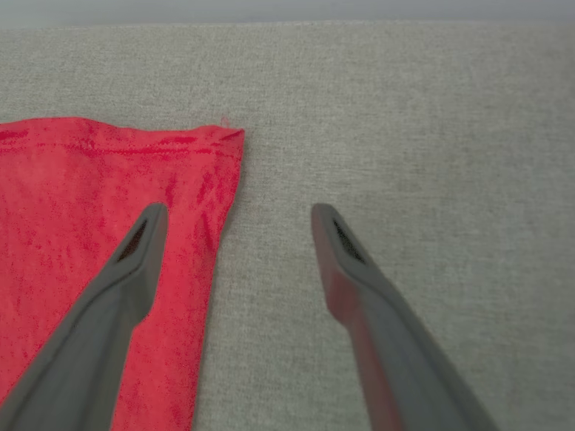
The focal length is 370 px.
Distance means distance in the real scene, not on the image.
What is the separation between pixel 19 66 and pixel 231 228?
19.2cm

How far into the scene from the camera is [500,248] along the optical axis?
0.584 ft

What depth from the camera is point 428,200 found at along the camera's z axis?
0.603 feet

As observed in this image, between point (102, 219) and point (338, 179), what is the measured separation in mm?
124

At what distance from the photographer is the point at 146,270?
8.0cm

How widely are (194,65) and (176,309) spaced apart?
0.144m

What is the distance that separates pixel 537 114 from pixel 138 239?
0.681ft

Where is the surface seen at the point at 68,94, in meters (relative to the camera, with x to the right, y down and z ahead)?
(-0.137, -0.076, 0.205)

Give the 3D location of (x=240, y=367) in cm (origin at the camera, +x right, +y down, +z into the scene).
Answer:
(-2.1, 6.7, 16.3)

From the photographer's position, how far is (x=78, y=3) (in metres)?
0.373

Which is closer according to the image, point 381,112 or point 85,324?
point 85,324

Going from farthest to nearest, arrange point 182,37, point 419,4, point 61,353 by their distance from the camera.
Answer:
point 419,4 → point 182,37 → point 61,353

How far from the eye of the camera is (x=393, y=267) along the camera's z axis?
0.573 feet

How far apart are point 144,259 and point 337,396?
0.118 metres

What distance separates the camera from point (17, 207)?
180 mm

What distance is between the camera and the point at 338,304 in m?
0.089

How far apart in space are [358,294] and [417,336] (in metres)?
0.014

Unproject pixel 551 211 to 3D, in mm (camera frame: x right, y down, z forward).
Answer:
(122, -2, 183)

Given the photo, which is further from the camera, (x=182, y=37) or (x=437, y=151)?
(x=182, y=37)

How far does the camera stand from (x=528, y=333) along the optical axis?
0.555ft

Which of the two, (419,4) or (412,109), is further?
(419,4)

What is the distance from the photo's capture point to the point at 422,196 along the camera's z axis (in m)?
0.184

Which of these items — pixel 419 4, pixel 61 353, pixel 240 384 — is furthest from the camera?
pixel 419 4
